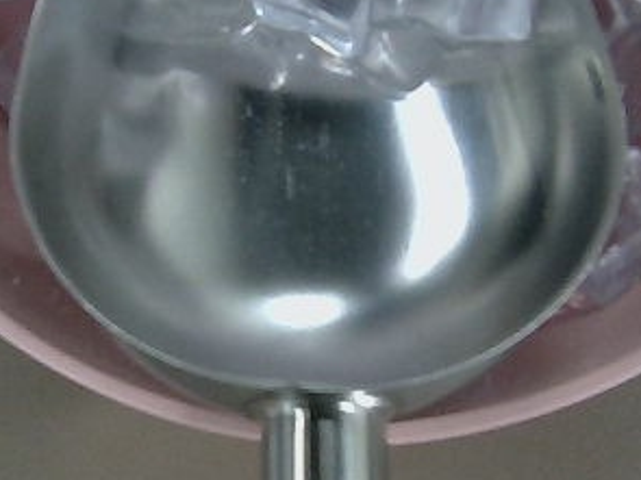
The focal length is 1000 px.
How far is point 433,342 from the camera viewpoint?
0.470ft

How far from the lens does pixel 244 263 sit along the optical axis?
0.15 m

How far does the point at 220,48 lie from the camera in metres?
0.16

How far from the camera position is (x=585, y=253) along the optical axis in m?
0.15

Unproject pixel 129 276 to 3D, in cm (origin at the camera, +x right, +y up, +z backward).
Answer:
(-2.8, -0.5, -14.8)

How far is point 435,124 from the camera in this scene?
6.02 inches

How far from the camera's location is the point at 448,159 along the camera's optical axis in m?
0.15

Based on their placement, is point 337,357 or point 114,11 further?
point 114,11

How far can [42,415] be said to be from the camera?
0.26m

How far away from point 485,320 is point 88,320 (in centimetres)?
6.8

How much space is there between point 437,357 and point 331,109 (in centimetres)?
4.0

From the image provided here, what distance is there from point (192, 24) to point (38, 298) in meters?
0.05

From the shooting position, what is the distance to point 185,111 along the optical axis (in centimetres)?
15.4

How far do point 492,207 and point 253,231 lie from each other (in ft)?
0.12

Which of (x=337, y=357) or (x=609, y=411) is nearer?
(x=337, y=357)

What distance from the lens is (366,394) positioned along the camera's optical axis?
13.3cm

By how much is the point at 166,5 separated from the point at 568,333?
85 mm

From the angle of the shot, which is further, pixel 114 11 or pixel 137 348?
pixel 114 11

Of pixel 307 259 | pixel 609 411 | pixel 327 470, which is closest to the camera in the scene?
pixel 327 470

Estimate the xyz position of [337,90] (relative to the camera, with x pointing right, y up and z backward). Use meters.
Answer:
(0.002, 0.022, -0.154)

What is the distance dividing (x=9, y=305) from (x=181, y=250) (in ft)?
0.12

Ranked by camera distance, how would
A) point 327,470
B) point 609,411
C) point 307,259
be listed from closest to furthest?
point 327,470 < point 307,259 < point 609,411

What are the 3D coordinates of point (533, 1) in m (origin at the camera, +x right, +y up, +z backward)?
(0.033, 0.037, -0.163)
